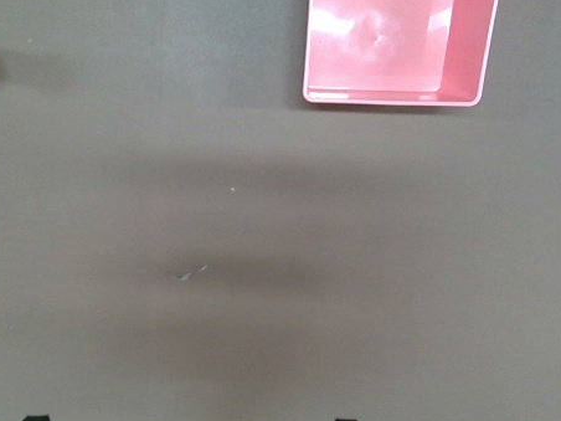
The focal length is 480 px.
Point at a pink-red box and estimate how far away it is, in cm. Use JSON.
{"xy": [400, 30], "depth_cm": 43.4}
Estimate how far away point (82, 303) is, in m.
0.540
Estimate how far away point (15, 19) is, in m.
0.443
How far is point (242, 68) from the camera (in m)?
0.451
